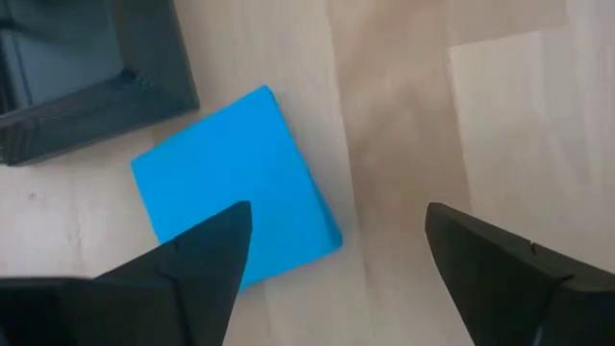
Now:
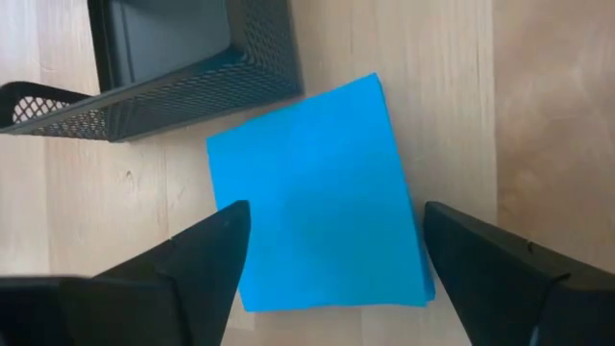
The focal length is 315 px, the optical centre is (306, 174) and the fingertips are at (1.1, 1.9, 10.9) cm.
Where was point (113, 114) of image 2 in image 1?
[14, 136]
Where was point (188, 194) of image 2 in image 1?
[101, 212]
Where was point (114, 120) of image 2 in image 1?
[15, 142]
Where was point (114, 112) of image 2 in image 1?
[15, 134]
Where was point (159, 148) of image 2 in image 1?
[66, 168]
